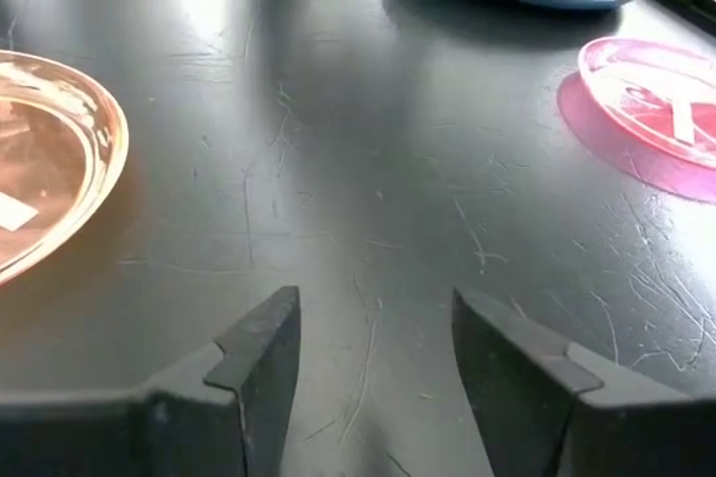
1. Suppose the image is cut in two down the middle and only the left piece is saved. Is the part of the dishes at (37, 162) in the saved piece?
Yes
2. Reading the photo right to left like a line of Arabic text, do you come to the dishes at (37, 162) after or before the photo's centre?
After
